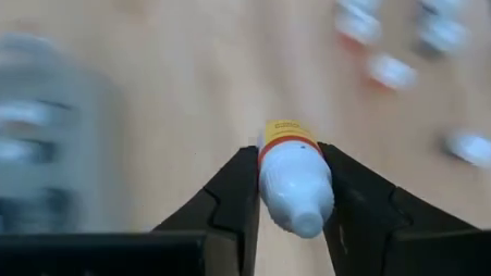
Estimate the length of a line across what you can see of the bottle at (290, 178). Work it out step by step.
True size ≈ 1.6 cm
Endpoints: (259, 180), (331, 177)
Apparent size = √((331 - 259)² + (180 - 177)²) = 72 px
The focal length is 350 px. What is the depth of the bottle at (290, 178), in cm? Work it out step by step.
Depth = focal length · true size / apparent size = 350 · 1.6 / 72 = 7.8 cm
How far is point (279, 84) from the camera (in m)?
0.277
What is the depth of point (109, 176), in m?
0.278
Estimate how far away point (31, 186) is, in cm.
28.3
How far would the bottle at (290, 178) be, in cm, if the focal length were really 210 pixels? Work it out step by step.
Depth = focal length · true size / apparent size = 210 · 1.6 / 72 = 4.7 cm
